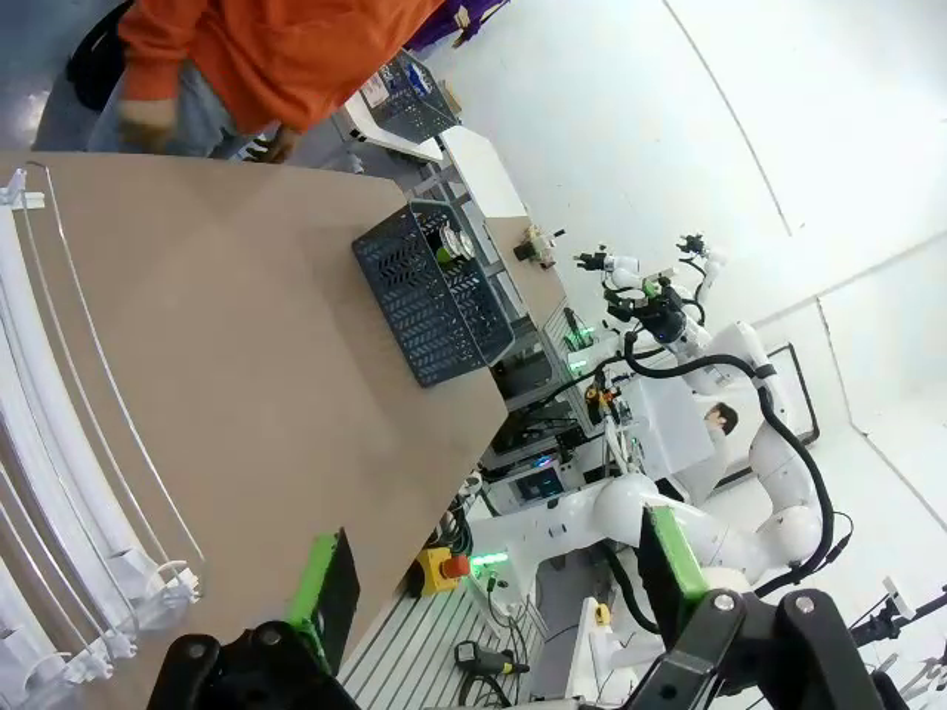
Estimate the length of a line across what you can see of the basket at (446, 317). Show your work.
True size ≈ 28.1 cm
Opposite edges: (394, 214), (472, 370)
Apparent size = √((472 - 394)² + (370 - 214)²) = 174 px
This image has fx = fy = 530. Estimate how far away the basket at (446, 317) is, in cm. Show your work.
Distance from the camera = focal length · true size / apparent size = 530 · 28.1 / 174 = 85.6 cm
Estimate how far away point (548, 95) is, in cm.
376.0
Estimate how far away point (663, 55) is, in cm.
340.2
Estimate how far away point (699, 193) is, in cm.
366.9
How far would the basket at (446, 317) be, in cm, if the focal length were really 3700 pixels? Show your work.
Distance from the camera = focal length · true size / apparent size = 3700 · 28.1 / 174 = 597.5 cm
